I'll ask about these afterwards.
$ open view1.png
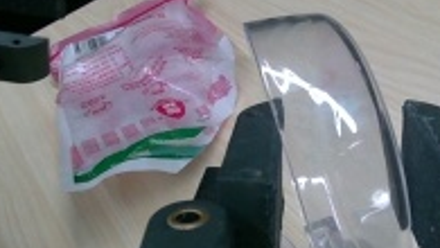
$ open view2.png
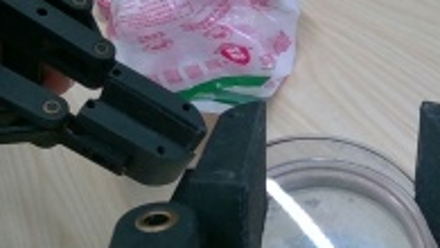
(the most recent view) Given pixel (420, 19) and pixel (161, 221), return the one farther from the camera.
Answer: pixel (420, 19)
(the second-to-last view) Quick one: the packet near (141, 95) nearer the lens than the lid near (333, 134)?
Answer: nope
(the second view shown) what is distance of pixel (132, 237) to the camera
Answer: 69 mm
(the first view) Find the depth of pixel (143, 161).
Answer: 311 mm
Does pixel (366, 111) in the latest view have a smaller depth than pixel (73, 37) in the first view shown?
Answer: yep
